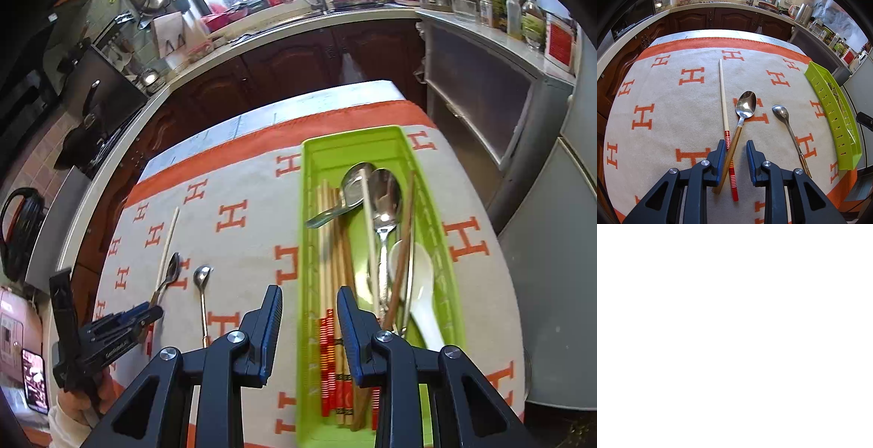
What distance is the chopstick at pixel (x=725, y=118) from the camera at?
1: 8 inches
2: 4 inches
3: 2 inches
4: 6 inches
4
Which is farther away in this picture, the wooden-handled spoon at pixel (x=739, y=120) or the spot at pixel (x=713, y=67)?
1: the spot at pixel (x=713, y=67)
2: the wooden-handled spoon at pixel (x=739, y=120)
1
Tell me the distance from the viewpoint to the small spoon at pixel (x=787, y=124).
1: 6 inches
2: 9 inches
1
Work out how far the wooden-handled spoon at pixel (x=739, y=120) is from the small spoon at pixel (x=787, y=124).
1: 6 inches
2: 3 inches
2
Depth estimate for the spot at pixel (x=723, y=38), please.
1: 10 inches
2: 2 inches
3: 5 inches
1
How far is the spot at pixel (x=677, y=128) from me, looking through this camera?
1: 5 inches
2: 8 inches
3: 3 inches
1
